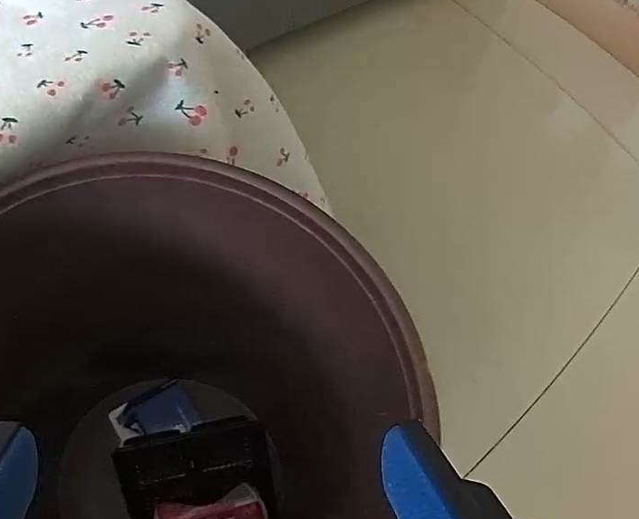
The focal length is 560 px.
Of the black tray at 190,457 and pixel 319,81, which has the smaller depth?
the black tray at 190,457
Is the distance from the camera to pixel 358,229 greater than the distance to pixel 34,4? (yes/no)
yes
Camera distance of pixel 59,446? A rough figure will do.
~40 centimeters
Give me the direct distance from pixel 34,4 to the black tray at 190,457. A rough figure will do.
~33 centimeters
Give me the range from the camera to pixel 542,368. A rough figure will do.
~57 centimeters
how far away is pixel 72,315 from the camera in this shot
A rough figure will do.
~32 centimeters
